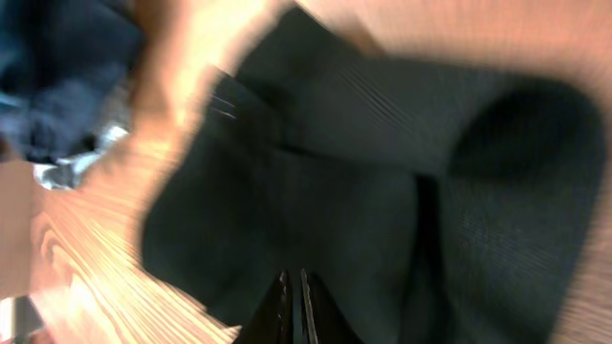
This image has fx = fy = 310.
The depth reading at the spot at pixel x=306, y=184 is 0.205 meters.
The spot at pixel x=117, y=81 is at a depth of 0.341 meters.
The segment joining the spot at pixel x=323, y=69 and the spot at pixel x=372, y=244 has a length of 0.111 meters.
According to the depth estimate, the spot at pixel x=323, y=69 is 0.196 meters from the camera.
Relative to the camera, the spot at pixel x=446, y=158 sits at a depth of 0.147 meters.
